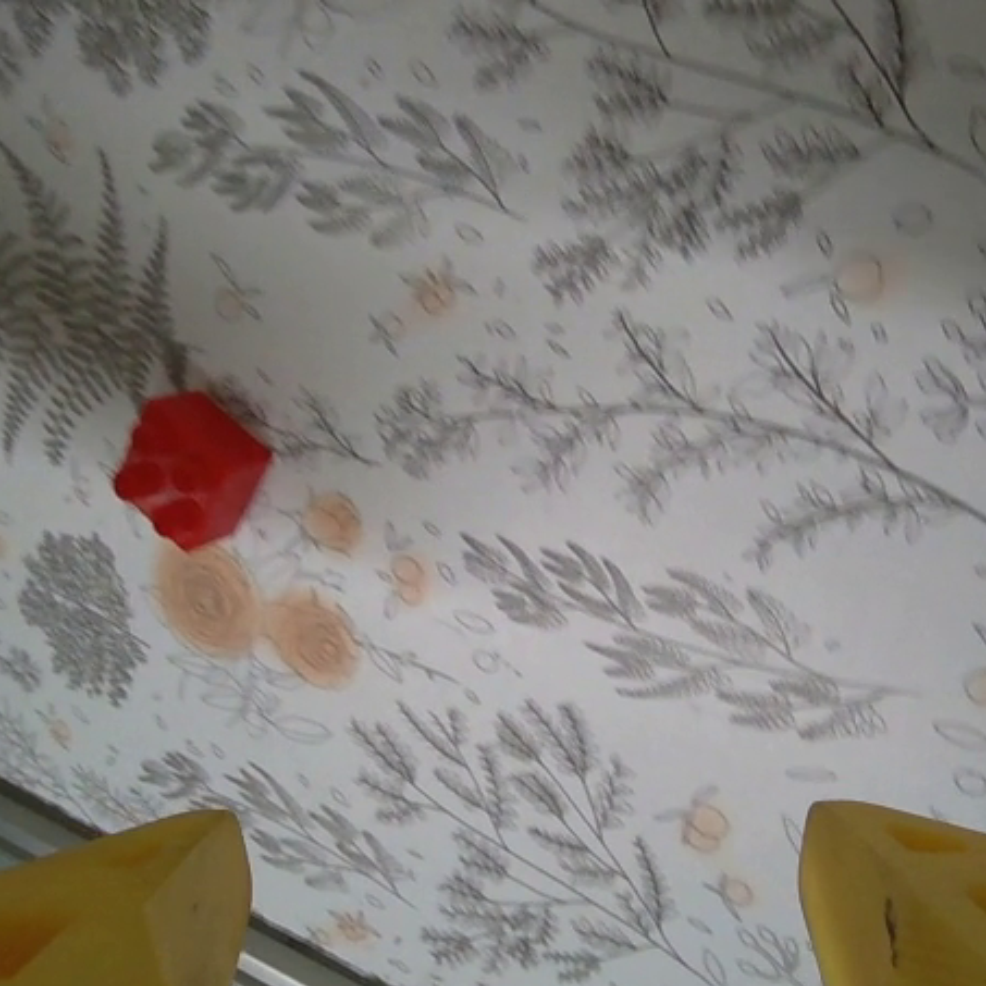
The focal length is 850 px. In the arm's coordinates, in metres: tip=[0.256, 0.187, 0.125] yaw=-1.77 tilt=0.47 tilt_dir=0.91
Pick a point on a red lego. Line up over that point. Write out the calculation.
Red lego: pixel (190, 464)
Spot straight below the gripper: (723, 569)
Error right in the picture ≈ -0.136 m
Error up in the picture ≈ 0.021 m
Picture right, in the arm's axes = (cos(yaw), sin(yaw)) = (cos(-1.77), sin(-1.77)) = (-0.198, -0.980)
Picture up, in the arm's axes = (-sin(yaw), cos(yaw)) = (0.980, -0.198)
Move = error right × picture right + error up × picture up = -0.136 × (-0.198, -0.980) + 0.021 × (0.980, -0.198) = (0.048, 0.129) m
New position = tip + move = (0.256, 0.187) + (0.048, 0.129) = (0.304, 0.316) m
Length of the move = √(0.048² + 0.129²) = 0.138 m
Lined up before moving (within 0.02 m)? 0.138 ≥ 0.02, so no
